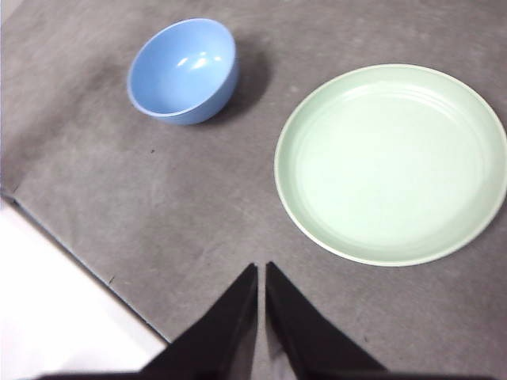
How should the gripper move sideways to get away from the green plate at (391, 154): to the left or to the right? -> left
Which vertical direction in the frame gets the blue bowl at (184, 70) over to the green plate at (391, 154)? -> down
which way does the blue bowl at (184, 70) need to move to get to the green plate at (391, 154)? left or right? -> right
